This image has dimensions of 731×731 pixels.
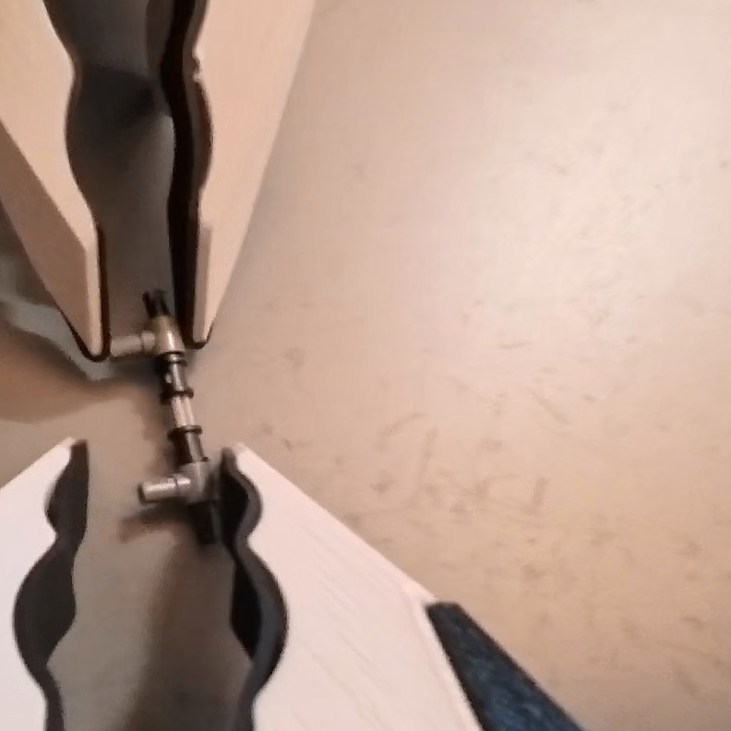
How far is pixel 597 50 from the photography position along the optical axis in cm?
21.3

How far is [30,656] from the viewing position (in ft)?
0.24

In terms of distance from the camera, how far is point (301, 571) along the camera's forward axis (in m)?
0.10

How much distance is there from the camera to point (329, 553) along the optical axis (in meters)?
0.10

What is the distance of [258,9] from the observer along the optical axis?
14.4cm
